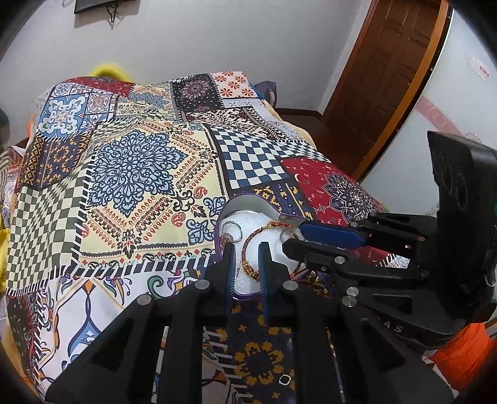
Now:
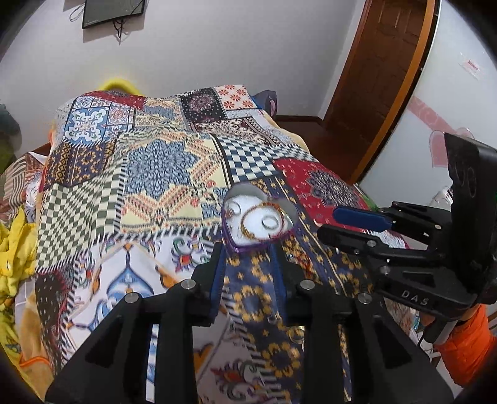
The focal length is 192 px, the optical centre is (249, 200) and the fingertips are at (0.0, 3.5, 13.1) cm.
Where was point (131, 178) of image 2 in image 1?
[98, 184]
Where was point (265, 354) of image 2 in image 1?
out of view
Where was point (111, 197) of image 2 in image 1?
[71, 211]
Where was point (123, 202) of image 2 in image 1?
[85, 218]
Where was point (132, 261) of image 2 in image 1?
[93, 310]
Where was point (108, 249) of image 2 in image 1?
[65, 289]
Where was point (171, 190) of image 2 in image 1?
[146, 202]
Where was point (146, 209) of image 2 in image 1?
[113, 230]
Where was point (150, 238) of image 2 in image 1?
[117, 274]
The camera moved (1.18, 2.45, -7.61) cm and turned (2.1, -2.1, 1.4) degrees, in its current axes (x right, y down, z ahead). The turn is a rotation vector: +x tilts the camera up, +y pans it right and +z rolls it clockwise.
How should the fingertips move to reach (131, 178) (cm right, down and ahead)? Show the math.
In image 1: (98, 184)
Lens distortion: too large to triangulate
Depth by eye ≈ 25.2 cm
Right of the camera ≈ -18.0 cm
Down from the camera ≈ -3.3 cm
From the fingertips = (right, down, depth) − fingertips = (-18.0, -3.3, 25.2) − (0.0, 3.5, 13.1) = (-18.0, -6.8, 12.1) cm
If I closed now, would that point be between the fingertips? no
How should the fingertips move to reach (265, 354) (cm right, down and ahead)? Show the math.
In image 1: out of view, so can't triangulate
Depth by eye ≈ 13.8 cm
Right of the camera ≈ 1.5 cm
Down from the camera ≈ 14.7 cm
From the fingertips = (right, down, depth) − fingertips = (1.5, 14.7, 13.8) − (0.0, 3.5, 13.1) = (1.5, 11.2, 0.7) cm
If I closed now, would that point be between the fingertips? no
